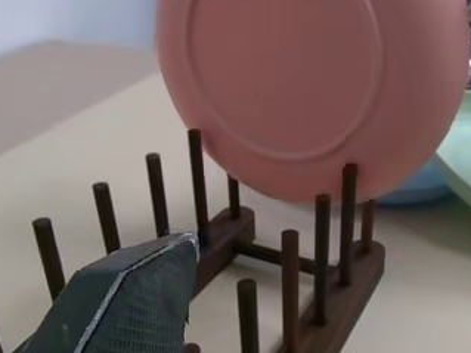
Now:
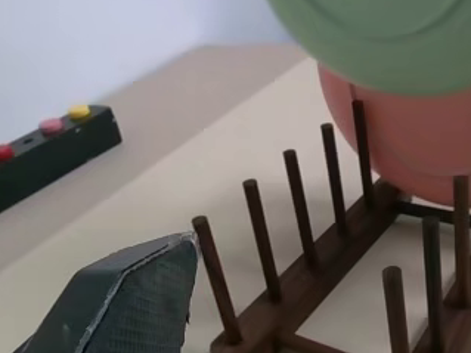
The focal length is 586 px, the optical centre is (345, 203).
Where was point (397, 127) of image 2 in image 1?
[239, 160]
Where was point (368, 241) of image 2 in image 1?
[199, 284]
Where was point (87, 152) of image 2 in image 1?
out of view
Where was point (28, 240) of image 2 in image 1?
out of view
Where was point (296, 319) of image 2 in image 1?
out of view
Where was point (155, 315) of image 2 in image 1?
on the gripper
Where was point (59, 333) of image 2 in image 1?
on the gripper
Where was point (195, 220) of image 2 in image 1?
out of view
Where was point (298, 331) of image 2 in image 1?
out of view
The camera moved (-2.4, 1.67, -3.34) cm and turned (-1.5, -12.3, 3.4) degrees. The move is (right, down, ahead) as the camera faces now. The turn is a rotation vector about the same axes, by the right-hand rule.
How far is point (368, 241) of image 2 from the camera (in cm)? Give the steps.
In image 1: (199, 284)
Lens distortion: small
Without the rotation = (199, 284) rotated by (1.5, 12.3, -3.4) degrees = (332, 271)
Shift in x = 332 - 368 = -36 px
Pixels from centre = 332 - 345 = -13 px
Depth = (focal length * move right - pixels from centre * move ahead) / shift = (586 * (-2.4) - (-13) * (-3.34)) / (-36) = (-1406.4 - 43.42) / (-36) = -1449.82 / (-36) = 40.3 cm
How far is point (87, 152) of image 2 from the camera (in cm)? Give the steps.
In image 1: out of view, so can't triangulate
Depth by eye: about 58.7 cm
